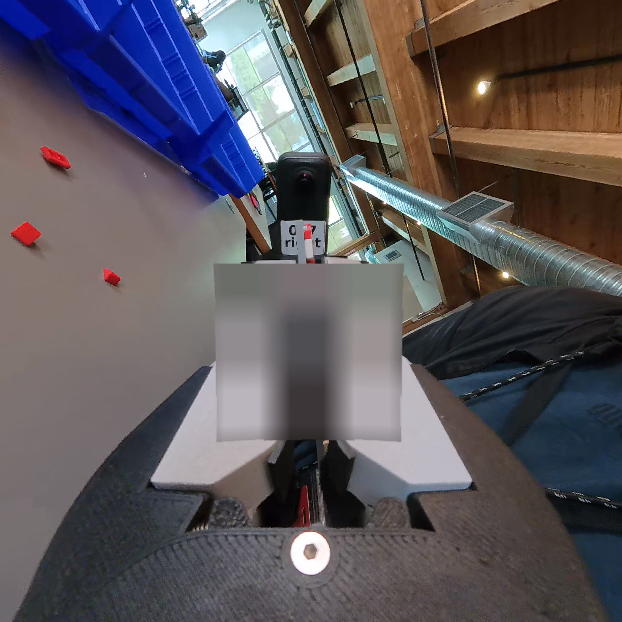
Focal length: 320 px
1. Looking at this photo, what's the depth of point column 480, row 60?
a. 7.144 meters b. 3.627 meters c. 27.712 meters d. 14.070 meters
b
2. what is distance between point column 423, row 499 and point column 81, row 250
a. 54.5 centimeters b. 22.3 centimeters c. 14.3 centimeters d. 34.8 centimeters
b
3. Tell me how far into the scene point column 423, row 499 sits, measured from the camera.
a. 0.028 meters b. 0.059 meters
b
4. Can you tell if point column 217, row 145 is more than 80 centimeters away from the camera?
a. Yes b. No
b
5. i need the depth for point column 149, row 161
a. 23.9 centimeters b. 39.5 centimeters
b
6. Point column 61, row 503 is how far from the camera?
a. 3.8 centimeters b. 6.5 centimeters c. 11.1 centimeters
c
